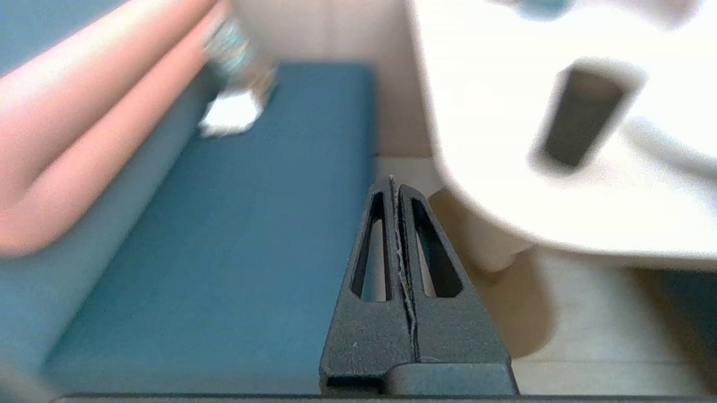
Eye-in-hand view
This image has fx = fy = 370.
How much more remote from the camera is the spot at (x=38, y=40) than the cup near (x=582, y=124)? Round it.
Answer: 16 cm.
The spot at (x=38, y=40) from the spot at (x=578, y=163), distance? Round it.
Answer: 82 cm.
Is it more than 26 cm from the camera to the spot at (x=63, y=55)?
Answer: Yes.
